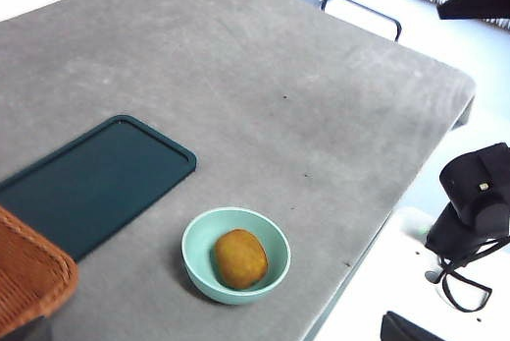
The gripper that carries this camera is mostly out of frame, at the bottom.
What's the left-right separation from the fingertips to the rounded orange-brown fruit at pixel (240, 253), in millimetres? It's 24 millimetres to the right.
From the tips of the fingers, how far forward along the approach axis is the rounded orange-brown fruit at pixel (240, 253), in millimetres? 347 millimetres along the approach axis.
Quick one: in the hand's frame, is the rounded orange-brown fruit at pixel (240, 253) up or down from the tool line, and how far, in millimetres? You'd move 139 millimetres down.
